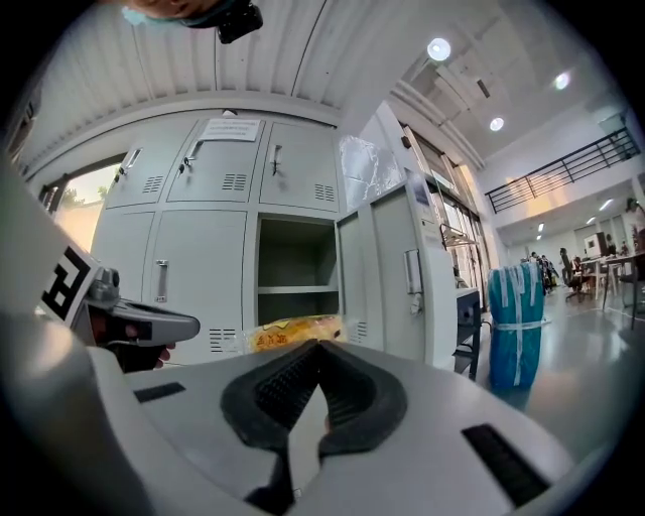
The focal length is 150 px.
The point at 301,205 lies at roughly 44.8 centimeters from the camera.
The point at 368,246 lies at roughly 36.9 centimeters from the camera.
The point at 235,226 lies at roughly 37.0 centimeters from the camera.
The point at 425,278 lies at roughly 25.2 centimeters from the camera.
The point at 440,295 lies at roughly 44.0 centimeters from the camera.
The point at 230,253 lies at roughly 35.5 centimeters from the camera.
